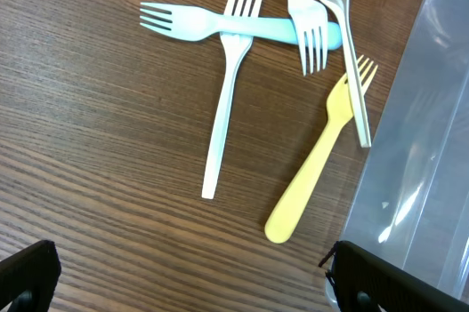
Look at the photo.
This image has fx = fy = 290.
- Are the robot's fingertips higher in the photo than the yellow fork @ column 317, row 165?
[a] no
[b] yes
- [a]
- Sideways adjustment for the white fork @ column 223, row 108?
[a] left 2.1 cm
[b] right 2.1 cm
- [b]
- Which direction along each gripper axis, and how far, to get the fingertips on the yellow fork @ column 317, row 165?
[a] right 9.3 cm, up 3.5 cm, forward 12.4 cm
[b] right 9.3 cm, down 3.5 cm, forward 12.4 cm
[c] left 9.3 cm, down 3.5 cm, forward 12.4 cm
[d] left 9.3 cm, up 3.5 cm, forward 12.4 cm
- [b]
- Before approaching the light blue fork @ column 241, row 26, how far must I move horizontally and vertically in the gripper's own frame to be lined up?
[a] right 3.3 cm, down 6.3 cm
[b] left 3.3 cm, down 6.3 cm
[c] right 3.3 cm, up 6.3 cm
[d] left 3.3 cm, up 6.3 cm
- [c]
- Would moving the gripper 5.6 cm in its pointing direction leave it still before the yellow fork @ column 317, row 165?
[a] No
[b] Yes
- [b]
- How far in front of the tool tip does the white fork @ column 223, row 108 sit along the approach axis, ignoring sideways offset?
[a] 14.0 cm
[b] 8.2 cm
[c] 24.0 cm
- [a]
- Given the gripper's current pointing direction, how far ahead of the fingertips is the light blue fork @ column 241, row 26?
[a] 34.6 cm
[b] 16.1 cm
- [b]
